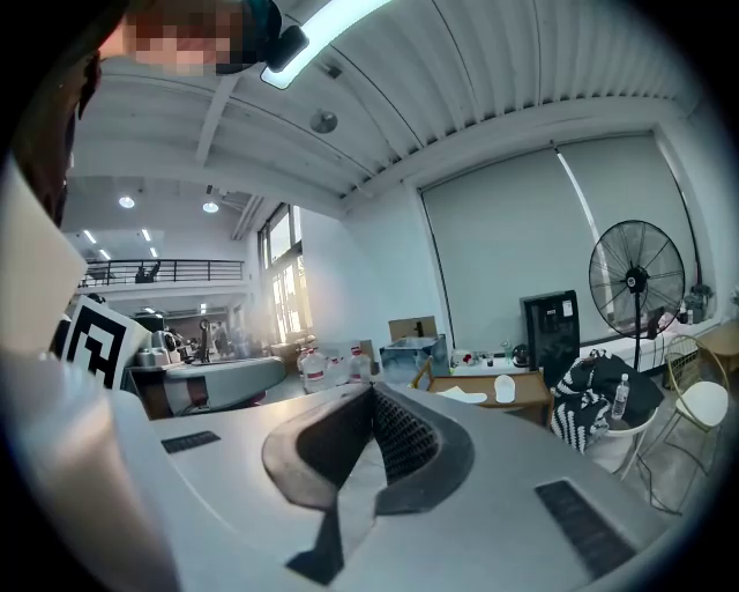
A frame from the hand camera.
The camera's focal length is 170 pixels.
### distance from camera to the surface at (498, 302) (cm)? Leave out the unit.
162.7

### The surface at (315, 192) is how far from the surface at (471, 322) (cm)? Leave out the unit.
261.0

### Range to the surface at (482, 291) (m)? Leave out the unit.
1.730

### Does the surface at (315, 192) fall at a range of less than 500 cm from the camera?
Yep.

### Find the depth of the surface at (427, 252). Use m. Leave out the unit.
1.873

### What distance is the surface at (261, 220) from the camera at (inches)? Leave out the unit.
208.3

